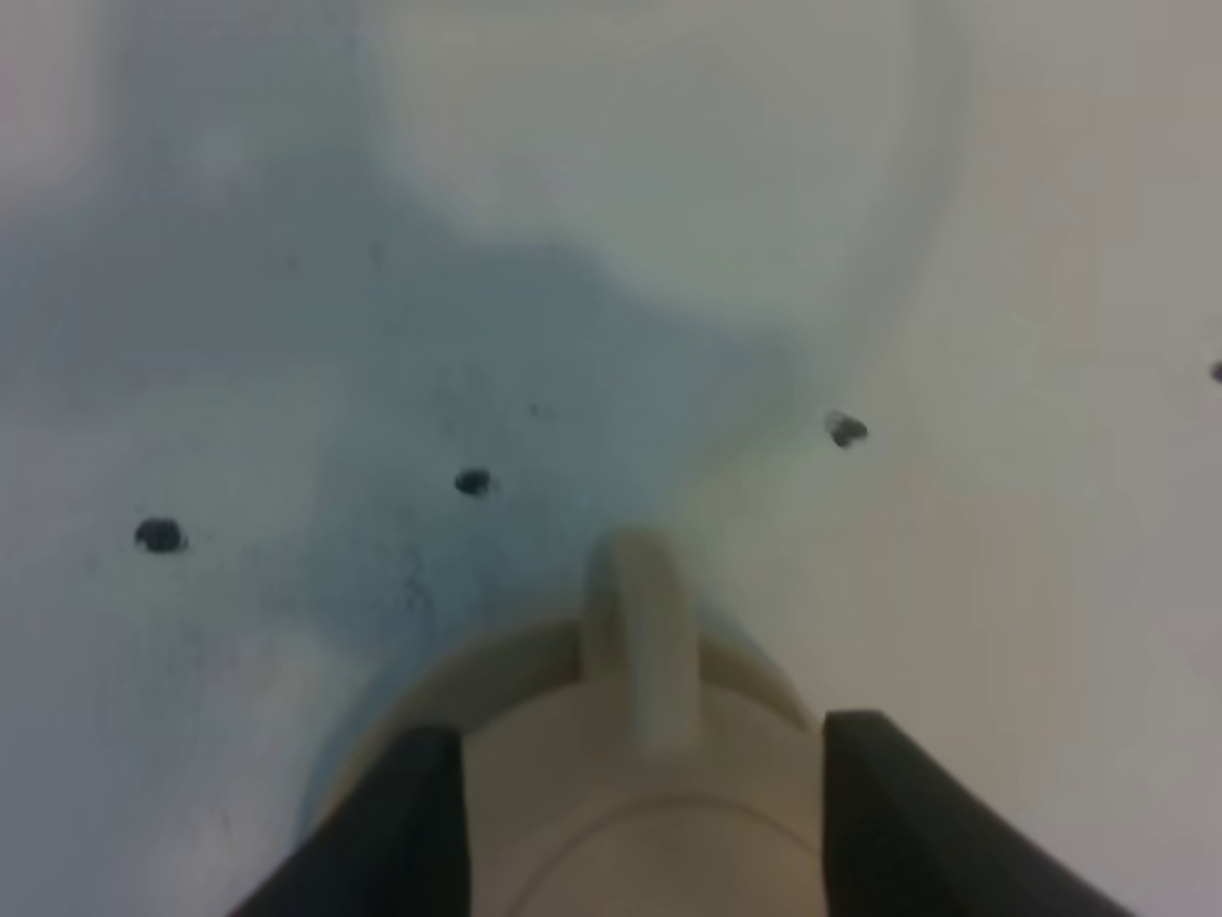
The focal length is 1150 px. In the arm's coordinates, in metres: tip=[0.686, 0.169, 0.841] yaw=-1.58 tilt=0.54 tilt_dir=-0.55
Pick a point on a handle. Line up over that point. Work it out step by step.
Handle: at (638, 625)
Going straight down, the gripper lands at: (484, 658)
Gap right in the image ≈ 0.017 m
Gap up in the image ≈ 0.008 m
Image right, in the arm's axes = (cos(yaw), sin(yaw)) = (cos(-1.58), sin(-1.58)) = (-0.009, -1.000)
Image up, in the arm's axes = (-sin(yaw), cos(yaw)) = (1.000, -0.009)
Move = gap right × image right + gap up × image up = 0.017 × (-0.009, -1.000) + 0.008 × (1.000, -0.009) = (0.008, -0.017) m
Target = tip + move = (0.686, 0.169) + (0.008, -0.017) = (0.694, 0.152) m
Distance to move = √(0.008² + (-0.017)²) = 0.019 m
Lined up before moving (within 0.02 m)? 0.019 < 0.02, so yes
